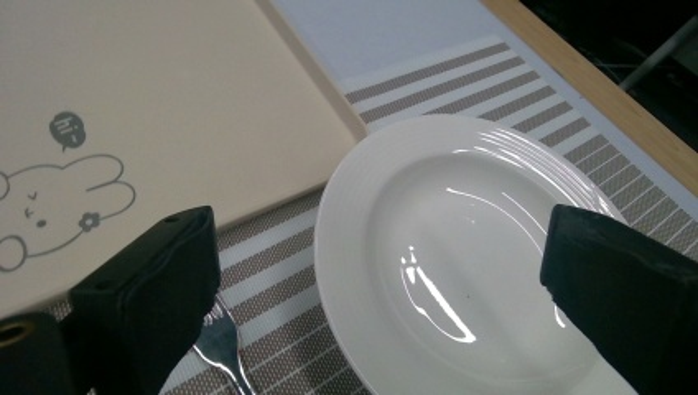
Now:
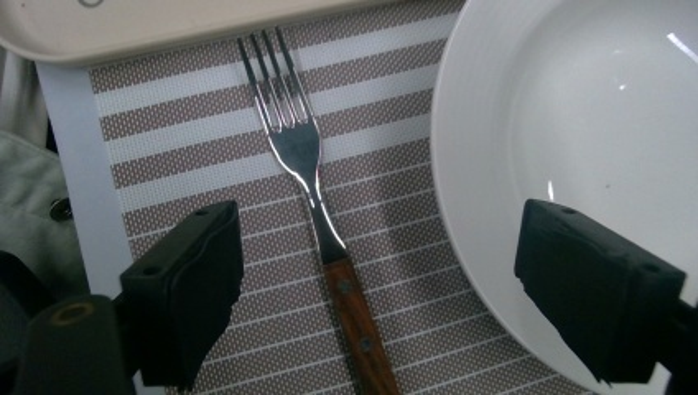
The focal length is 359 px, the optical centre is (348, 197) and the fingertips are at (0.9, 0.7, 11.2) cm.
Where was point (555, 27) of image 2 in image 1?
[392, 192]
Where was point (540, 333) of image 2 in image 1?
out of view
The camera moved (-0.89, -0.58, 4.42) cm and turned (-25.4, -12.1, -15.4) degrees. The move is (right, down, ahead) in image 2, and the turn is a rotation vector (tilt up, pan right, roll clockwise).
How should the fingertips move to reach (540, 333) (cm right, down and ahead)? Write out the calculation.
Match in image 1: out of view, so can't triangulate
Depth ≈ 13.7 cm
Right of the camera = (x - centre x) * depth / focal length = (540 - 348) * 13.7 / 359 = 7.3 cm
Down from the camera = (y - centre y) * depth / focal length = (333 - 197) * 13.7 / 359 = 5.2 cm
Offset = (right, down, depth) - fingertips = (7.3, 5.2, 13.7) - (0.9, 0.7, 11.2) = (6.4, 4.5, 2.5) cm
Would closing now pinch that exact spot? no
